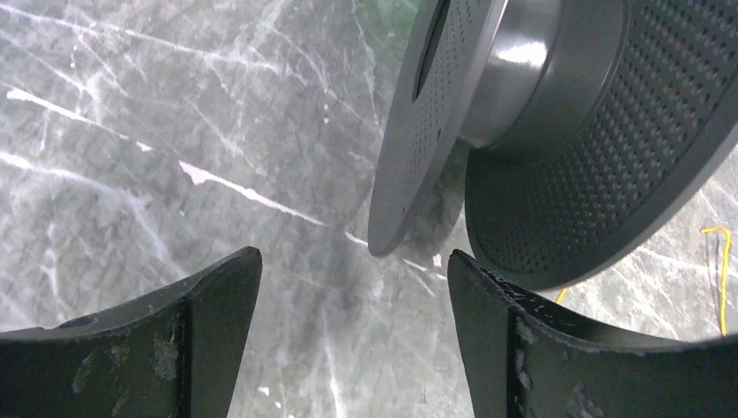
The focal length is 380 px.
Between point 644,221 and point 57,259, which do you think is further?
point 57,259

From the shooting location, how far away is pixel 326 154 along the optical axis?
25.5 centimetres

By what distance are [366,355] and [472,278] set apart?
0.435ft

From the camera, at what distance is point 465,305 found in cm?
12.0

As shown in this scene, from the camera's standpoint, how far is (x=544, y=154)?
16.2 centimetres

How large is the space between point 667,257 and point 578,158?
0.20 metres

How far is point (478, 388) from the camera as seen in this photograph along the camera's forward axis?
0.347ft

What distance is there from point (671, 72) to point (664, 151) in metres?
0.03

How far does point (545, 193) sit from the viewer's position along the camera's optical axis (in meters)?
0.16

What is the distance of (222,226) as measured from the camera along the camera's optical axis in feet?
0.76

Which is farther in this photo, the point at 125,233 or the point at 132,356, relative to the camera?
the point at 125,233

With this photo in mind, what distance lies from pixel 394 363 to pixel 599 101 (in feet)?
0.56

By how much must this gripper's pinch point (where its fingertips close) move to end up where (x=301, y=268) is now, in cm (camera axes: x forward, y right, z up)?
(8.1, -3.5, -1.8)

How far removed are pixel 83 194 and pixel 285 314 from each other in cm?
14.1

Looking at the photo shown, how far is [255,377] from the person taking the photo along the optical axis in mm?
209

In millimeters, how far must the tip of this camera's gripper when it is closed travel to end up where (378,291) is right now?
92

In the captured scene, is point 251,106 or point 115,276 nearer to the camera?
point 115,276

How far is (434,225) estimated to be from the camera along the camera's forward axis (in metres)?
0.25

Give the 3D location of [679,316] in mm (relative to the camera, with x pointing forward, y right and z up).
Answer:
(263, 221, -74)

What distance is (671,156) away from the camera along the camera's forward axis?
104mm

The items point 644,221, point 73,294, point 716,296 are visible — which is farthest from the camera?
point 716,296

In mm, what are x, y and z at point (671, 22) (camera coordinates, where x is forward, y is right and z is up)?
(114, 93, 58)

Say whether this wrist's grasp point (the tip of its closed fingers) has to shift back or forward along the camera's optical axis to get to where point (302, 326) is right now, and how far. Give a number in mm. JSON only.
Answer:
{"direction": "forward", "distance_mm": 72}

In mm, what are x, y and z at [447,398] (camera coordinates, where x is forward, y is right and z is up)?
(223, 48, -112)

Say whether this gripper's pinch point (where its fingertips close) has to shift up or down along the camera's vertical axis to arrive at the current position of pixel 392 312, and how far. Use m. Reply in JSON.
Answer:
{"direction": "down", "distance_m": 0.045}

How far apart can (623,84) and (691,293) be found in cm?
22.9

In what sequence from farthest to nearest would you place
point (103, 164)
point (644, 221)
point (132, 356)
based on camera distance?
point (103, 164) > point (644, 221) > point (132, 356)
